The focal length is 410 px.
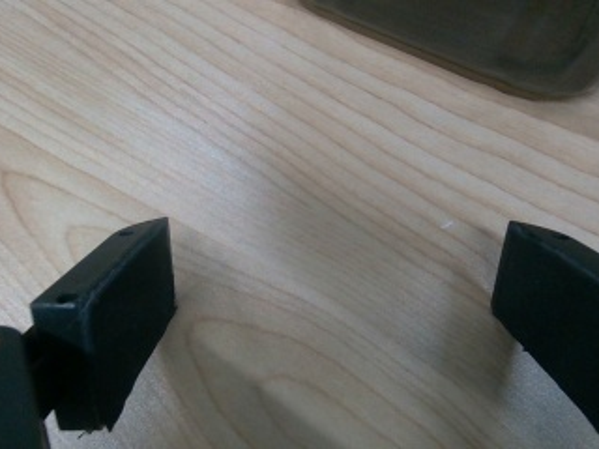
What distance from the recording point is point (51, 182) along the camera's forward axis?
117mm

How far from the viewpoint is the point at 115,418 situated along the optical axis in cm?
6.6

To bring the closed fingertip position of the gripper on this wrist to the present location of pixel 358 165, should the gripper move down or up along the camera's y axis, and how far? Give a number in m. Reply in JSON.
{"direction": "up", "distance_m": 0.024}

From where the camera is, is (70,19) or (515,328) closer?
(515,328)

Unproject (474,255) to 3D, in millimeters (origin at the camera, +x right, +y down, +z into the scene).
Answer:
(46, 8, 108)

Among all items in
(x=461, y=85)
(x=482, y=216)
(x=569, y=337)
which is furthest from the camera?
(x=461, y=85)

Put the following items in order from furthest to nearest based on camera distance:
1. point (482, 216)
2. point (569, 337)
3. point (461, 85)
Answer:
point (461, 85) → point (482, 216) → point (569, 337)

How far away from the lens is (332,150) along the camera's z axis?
0.12 metres

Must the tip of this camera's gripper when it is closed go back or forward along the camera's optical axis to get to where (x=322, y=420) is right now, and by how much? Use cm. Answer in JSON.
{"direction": "back", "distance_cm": 2.4}

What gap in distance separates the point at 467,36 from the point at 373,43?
31mm

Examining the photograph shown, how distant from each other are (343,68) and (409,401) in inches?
4.17

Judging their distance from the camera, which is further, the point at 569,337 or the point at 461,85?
the point at 461,85

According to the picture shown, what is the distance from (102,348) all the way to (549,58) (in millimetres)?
148

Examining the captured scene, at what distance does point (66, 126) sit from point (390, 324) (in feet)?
0.38

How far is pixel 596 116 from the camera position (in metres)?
0.13

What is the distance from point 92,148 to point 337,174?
7.5 cm

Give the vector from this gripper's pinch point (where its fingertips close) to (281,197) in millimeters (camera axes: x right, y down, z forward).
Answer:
(-12, -14, 3)

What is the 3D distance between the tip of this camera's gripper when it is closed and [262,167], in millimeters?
30

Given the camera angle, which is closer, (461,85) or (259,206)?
(259,206)

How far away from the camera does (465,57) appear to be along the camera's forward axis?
138 millimetres

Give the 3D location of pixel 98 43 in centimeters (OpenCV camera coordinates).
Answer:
(-7.3, -6.6, 14.5)

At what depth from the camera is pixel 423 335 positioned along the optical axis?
9.8 cm

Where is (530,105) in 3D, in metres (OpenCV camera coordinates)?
(0.075, -0.039, 0.133)

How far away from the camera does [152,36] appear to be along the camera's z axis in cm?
14.7

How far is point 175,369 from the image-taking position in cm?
9.4

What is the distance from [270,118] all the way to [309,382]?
0.260 feet

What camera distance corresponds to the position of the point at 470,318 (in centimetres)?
10.0
